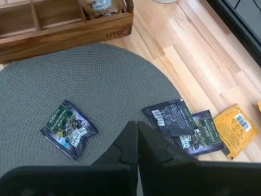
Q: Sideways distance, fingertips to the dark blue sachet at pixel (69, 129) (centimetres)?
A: About 8.7 centimetres to the left, I think.
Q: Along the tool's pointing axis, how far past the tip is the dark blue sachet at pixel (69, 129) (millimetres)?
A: It's 135 millimetres.
